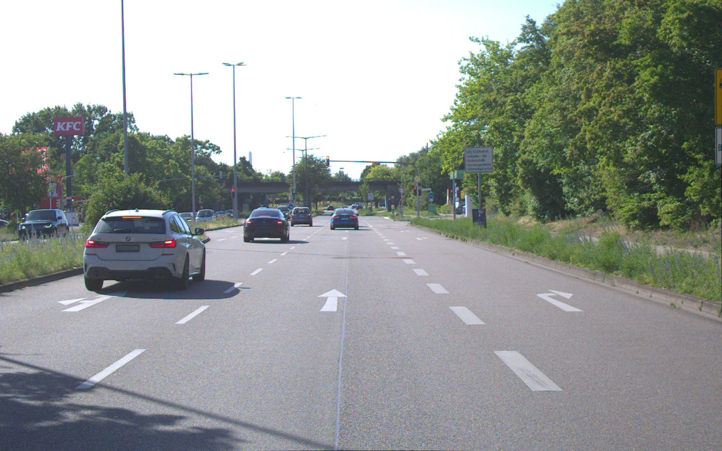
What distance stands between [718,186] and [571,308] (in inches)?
751

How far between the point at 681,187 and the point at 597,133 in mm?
7257

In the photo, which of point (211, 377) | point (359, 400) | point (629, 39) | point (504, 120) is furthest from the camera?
point (504, 120)

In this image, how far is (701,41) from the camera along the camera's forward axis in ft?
118

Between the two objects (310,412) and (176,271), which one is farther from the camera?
(176,271)

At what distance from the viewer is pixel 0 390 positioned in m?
10.9

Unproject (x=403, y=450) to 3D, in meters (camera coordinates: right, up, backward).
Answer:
(0.29, -1.45, -8.18)

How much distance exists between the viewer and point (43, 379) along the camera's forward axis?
11.5 meters

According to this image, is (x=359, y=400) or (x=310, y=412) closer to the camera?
(x=310, y=412)

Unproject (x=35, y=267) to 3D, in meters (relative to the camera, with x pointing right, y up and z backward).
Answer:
(-6.34, -0.91, -25.25)

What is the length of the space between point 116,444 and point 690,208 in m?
33.2

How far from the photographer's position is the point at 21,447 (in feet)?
27.2

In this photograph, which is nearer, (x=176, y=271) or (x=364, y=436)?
(x=364, y=436)

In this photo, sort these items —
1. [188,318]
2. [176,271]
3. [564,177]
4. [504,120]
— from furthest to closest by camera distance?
[504,120] > [564,177] > [176,271] > [188,318]

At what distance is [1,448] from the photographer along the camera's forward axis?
825 cm

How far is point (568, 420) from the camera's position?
30.5 ft

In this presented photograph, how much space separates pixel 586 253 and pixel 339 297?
11.1 metres

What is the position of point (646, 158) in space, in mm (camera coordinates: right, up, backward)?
(9088, 1980, -40695)

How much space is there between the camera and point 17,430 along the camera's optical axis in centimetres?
896

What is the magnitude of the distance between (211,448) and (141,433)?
28.6 inches

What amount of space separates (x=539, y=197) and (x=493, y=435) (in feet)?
193

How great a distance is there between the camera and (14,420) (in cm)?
934

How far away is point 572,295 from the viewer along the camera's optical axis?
2208 cm
